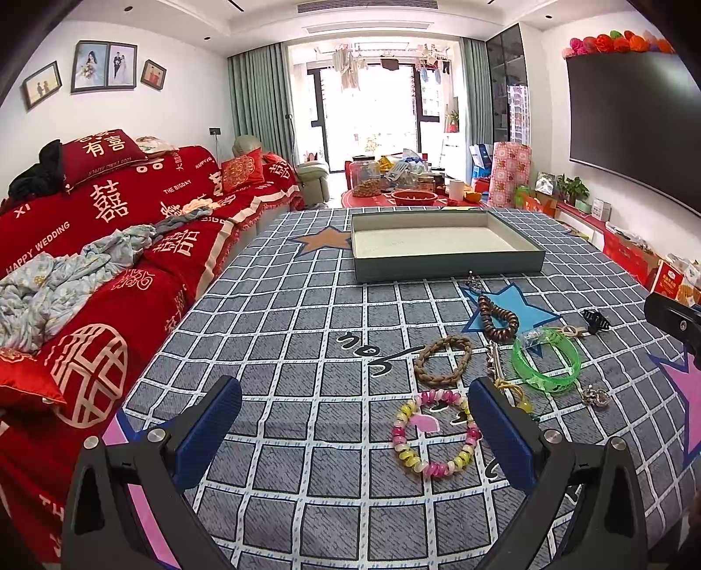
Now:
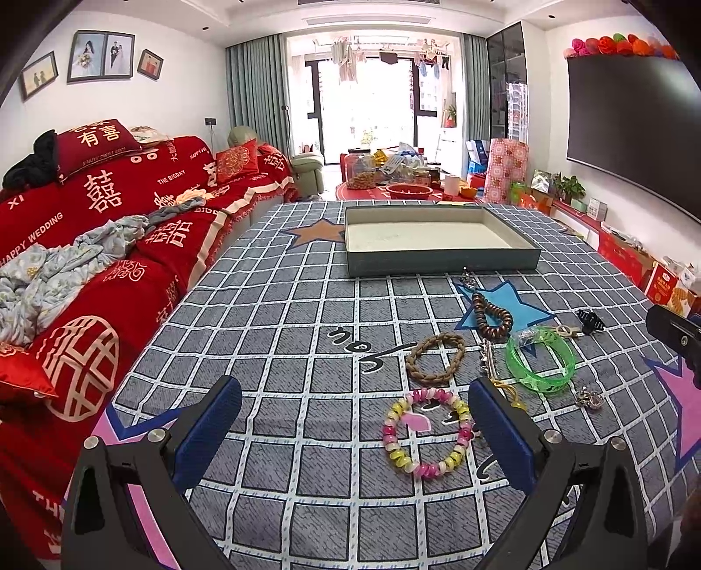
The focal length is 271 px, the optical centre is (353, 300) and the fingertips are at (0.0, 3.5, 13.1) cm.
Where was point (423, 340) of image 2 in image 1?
[431, 343]
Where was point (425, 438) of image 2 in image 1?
[434, 439]
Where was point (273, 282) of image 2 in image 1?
[282, 289]
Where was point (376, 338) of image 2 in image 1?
[384, 342]
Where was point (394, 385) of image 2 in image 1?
[403, 387]
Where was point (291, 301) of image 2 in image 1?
[300, 307]
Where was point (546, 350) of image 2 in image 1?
[552, 350]
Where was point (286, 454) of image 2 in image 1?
[297, 456]
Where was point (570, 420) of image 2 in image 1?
[577, 419]
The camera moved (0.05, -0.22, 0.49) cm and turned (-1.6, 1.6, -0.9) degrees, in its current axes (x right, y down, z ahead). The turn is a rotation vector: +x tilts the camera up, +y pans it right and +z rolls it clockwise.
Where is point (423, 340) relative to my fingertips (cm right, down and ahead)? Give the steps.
Match in image 1: (431, 343)
Lens distortion: small
Corrected for the turn = (431, 343) rotated by (1.6, -1.6, 0.9) degrees = (422, 336)
Parallax in y = 336 - 340 = -4 px, too small to triangulate
Estimated depth ≈ 24.4 cm
Right of the camera ≈ 6.5 cm
Down from the camera ≈ 3.8 cm
From the fingertips = (right, down, depth) - fingertips = (6.5, 3.8, 24.4) - (0.0, 3.5, 13.1) = (6.5, 0.3, 11.3) cm
Between the fingers? no
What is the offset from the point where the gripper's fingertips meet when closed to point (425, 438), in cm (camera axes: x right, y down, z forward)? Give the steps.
Match in image 1: (434, 439)
Lens distortion: too large to triangulate
Estimated depth ≈ 16.5 cm
Right of the camera ≈ 5.0 cm
Down from the camera ≈ 9.5 cm
From the fingertips = (right, down, depth) - fingertips = (5.0, 9.5, 16.5) - (0.0, 3.5, 13.1) = (5.0, 6.0, 3.4) cm
Between the fingers? no
